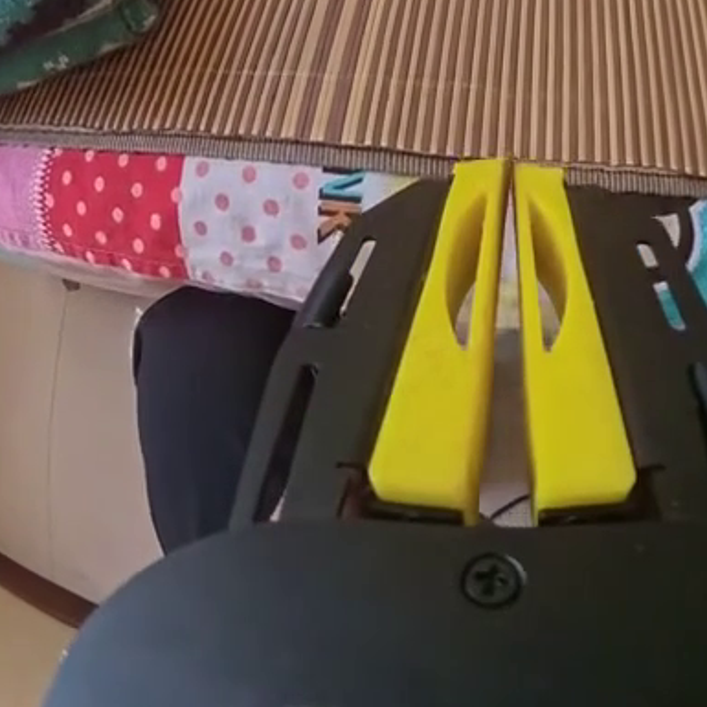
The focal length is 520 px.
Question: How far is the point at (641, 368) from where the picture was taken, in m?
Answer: ~0.072 m.

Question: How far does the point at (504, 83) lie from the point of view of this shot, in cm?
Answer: ~23.0 cm.

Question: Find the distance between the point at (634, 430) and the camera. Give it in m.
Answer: ~0.067 m.

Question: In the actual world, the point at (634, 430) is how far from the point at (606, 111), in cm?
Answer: ~21.6 cm.

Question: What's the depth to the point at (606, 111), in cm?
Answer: ~21.7 cm.

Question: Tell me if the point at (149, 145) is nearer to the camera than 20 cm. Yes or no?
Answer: No.

